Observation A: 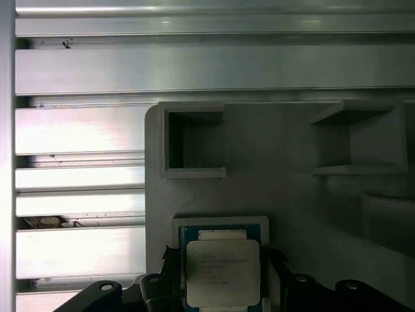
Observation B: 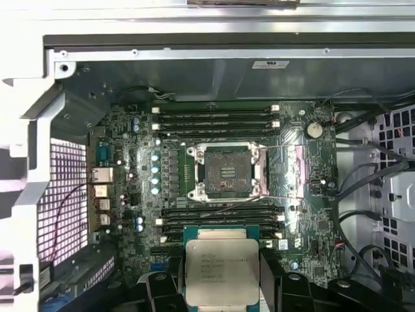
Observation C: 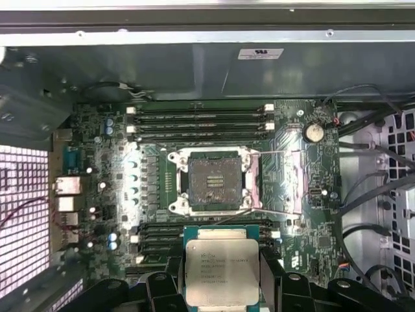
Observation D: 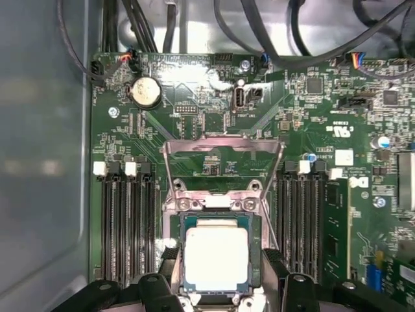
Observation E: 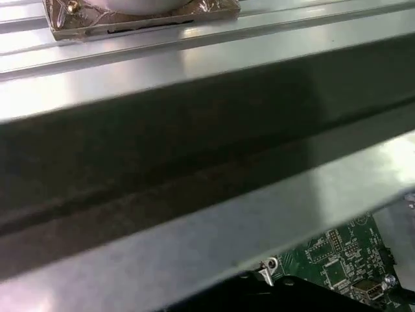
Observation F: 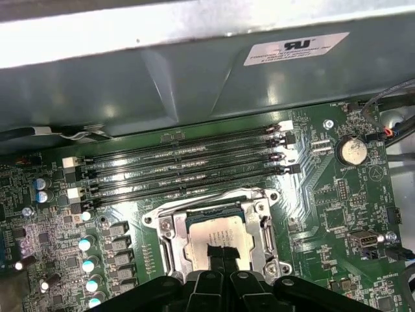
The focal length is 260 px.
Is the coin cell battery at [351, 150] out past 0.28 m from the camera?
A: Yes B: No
B: No

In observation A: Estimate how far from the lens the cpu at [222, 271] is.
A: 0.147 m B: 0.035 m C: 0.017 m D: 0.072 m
A: 0.147 m

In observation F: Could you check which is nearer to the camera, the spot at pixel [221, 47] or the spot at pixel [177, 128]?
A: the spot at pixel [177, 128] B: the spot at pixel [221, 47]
B: the spot at pixel [221, 47]

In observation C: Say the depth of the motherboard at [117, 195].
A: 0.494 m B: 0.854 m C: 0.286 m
C: 0.286 m

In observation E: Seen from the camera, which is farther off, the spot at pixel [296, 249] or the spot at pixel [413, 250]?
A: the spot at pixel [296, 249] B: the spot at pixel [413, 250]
B: the spot at pixel [413, 250]

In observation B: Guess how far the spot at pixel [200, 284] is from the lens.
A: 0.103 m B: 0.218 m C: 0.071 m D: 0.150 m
D: 0.150 m

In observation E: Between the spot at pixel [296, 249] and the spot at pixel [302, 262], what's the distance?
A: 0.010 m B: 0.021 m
A: 0.010 m

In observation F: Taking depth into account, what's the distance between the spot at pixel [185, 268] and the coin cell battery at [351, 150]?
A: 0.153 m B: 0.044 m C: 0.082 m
A: 0.153 m

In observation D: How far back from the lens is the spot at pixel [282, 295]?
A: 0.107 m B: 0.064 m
A: 0.107 m

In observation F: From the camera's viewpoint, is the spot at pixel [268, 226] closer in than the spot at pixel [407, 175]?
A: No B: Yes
B: Yes

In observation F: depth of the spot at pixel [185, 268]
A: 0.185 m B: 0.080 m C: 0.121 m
A: 0.185 m

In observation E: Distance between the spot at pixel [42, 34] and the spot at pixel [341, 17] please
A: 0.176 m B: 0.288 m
B: 0.288 m

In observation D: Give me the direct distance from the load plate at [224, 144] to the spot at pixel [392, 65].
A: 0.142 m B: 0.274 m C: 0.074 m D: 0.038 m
A: 0.142 m

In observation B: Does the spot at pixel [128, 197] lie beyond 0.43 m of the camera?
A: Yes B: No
B: No

